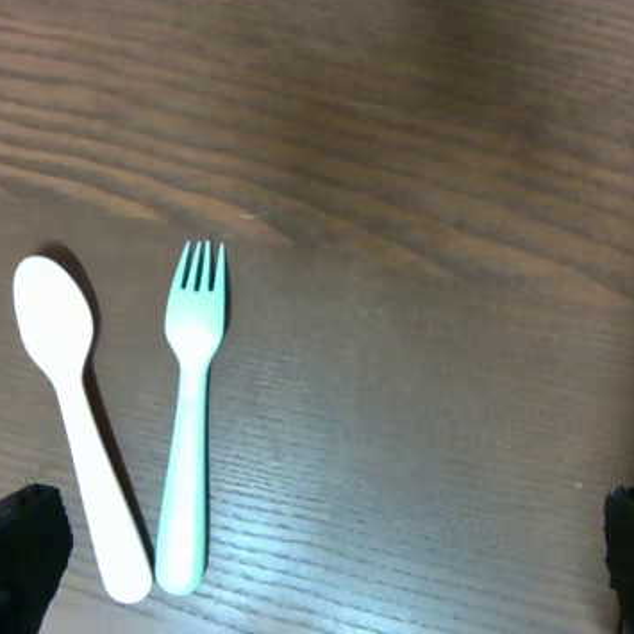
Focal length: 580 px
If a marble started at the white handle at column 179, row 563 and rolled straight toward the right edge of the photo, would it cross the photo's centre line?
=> yes
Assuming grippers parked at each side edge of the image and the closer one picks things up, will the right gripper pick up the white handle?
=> no
